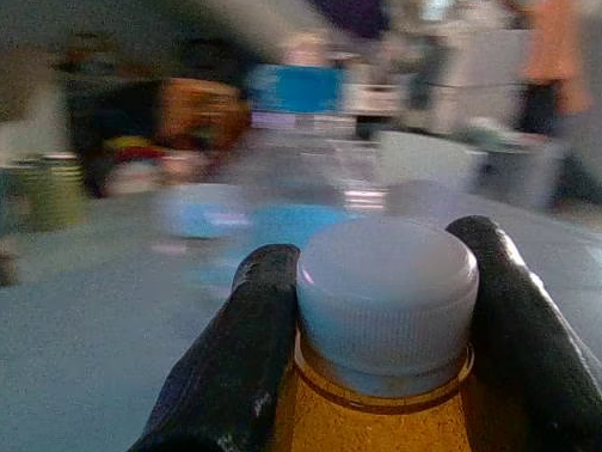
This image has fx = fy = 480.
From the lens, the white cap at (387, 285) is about 69 millimetres away.
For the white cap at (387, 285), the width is 26 millimetres.
